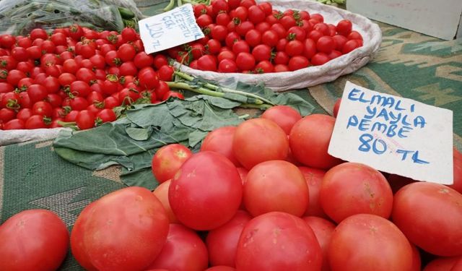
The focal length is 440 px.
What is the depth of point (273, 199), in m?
0.435
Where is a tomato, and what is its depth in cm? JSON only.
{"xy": [206, 191], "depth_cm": 42.5}
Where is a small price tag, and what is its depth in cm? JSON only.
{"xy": [393, 135], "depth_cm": 50.7}
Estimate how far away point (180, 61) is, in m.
1.028
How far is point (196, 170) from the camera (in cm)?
43.4
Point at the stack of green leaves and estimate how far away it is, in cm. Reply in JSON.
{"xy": [159, 132], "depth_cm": 76.9}
